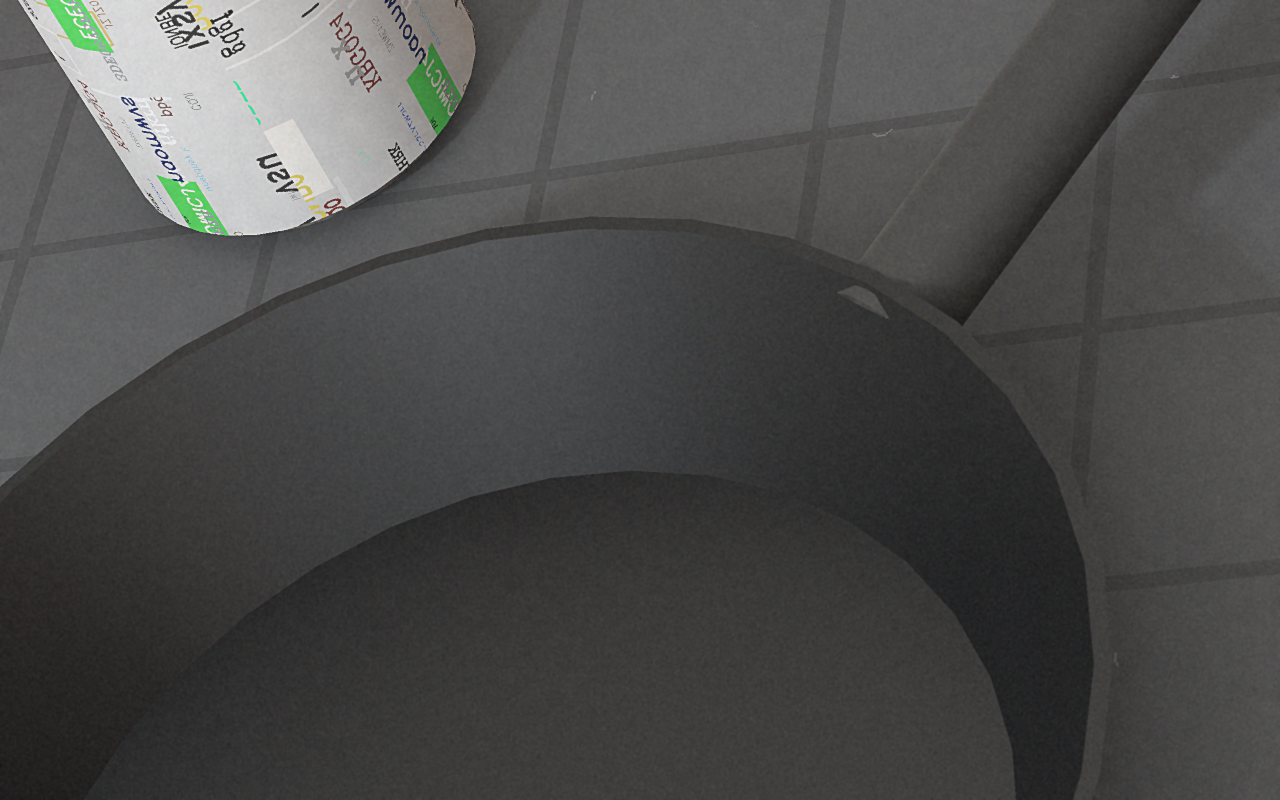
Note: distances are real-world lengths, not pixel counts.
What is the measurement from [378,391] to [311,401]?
0.042 ft

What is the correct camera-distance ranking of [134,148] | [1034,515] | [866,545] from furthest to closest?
[134,148] > [866,545] > [1034,515]

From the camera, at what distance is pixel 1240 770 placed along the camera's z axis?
2.179ft

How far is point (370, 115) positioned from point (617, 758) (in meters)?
0.17

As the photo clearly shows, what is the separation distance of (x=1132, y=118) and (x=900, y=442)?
0.330 ft

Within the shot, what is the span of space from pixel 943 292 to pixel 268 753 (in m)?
0.15

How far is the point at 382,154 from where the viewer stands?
0.82 meters

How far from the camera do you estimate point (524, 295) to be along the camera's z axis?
2.440 feet

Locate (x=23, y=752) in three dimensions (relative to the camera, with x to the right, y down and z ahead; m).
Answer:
(-0.113, 0.065, 0.740)

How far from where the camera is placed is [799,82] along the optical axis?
2.650 feet

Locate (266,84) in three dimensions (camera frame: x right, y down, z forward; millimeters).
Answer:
(-74, -62, 795)

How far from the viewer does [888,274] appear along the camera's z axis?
0.70 meters

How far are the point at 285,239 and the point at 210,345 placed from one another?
84mm

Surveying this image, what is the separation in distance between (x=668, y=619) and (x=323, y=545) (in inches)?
3.01

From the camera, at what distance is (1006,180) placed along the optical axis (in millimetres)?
704

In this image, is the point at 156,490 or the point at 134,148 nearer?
the point at 156,490

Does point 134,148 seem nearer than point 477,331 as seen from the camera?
No

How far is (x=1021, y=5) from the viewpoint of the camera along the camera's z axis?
799 millimetres

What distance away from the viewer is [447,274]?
0.75m

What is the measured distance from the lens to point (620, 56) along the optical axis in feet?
2.73

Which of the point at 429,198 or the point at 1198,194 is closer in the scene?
the point at 1198,194

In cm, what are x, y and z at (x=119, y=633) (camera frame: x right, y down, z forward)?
(-9.7, 4.4, 75.2)

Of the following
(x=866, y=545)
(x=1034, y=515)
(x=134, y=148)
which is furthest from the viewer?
(x=134, y=148)
